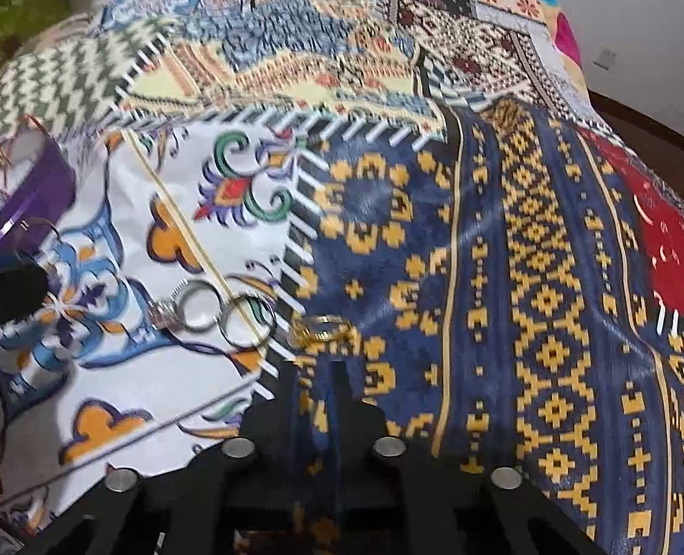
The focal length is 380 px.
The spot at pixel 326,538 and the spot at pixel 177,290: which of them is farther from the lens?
The spot at pixel 177,290.

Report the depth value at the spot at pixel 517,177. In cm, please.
About 15.4 centimeters.

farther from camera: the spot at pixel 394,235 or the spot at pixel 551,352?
The spot at pixel 394,235.

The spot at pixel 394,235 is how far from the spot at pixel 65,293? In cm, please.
About 14.5 centimeters.

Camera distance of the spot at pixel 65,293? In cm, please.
About 13.4 centimeters.

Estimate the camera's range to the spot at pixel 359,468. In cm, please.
About 7.4 centimeters.

